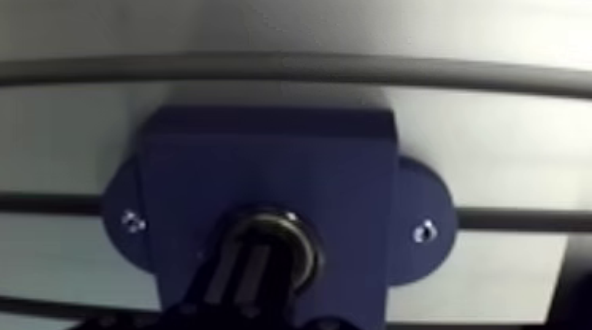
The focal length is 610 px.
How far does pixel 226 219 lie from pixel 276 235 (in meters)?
0.016

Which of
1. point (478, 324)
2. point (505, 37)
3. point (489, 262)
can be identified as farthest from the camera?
point (478, 324)

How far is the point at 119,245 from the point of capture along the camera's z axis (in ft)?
0.670

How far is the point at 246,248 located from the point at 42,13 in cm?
10.2

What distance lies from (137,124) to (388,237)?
0.089 m

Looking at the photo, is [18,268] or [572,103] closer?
[572,103]

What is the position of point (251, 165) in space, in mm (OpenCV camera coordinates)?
(-13, 0, 173)

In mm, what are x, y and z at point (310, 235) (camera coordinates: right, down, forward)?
(4, 21, 177)

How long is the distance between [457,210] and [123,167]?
0.376 ft

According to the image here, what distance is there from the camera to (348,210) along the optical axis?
17.6 cm

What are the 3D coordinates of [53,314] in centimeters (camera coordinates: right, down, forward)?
(-10.4, 6.1, 23.8)

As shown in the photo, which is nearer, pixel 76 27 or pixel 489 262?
pixel 76 27

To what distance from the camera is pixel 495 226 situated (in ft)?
0.665

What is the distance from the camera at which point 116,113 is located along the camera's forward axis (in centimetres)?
19.5

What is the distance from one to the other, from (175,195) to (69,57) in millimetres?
63

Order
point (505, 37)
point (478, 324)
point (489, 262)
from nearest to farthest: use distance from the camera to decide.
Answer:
point (505, 37) → point (489, 262) → point (478, 324)

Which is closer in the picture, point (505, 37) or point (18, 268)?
point (505, 37)

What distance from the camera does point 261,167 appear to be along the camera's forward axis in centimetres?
17.3

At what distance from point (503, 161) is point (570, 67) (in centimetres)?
3.8

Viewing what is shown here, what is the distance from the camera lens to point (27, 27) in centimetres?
18.4

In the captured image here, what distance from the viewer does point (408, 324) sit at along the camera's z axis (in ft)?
0.747

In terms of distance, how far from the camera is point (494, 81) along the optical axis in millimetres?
183

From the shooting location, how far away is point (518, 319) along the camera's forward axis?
21.4 centimetres
